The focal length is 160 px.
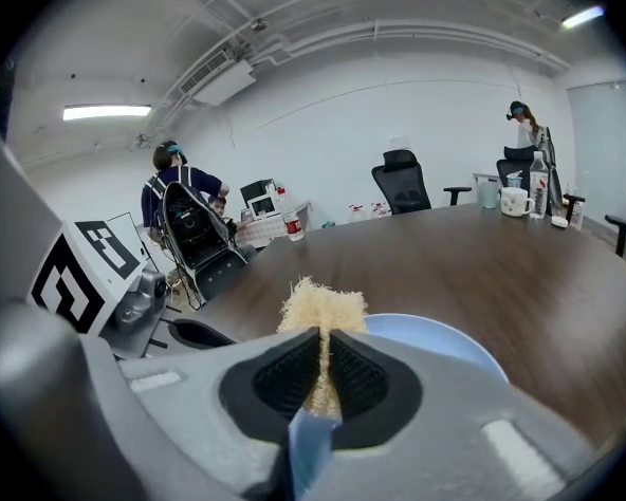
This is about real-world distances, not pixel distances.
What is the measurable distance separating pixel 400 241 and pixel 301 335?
442 millimetres

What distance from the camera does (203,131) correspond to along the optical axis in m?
2.738

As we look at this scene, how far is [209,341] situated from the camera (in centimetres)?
13.9

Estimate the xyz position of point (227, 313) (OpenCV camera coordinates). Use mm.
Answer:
(-207, 152, 352)

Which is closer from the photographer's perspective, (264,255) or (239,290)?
(239,290)

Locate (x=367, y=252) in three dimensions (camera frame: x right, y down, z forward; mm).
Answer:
(153, 4, 437)

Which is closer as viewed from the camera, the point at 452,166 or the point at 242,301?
the point at 242,301

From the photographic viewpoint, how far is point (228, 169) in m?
2.931

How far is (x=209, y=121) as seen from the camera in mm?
2615

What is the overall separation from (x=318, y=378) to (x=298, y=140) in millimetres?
3023

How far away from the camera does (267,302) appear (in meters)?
0.353

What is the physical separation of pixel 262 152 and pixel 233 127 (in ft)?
3.125

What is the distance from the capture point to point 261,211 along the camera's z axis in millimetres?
1952

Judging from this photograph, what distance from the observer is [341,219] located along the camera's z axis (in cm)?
265.1

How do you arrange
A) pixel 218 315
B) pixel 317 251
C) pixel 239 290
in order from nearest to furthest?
pixel 218 315 → pixel 239 290 → pixel 317 251

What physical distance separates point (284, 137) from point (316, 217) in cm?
151.3

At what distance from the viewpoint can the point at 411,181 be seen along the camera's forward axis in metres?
1.347

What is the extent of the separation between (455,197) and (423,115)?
1.776 metres

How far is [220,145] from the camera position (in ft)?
9.136

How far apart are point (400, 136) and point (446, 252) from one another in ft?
8.472

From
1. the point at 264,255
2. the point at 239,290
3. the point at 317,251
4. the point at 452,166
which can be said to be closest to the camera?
the point at 239,290

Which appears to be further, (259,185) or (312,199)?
(312,199)

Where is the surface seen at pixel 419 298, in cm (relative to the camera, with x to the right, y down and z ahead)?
(18.1, 8.3, 23.7)
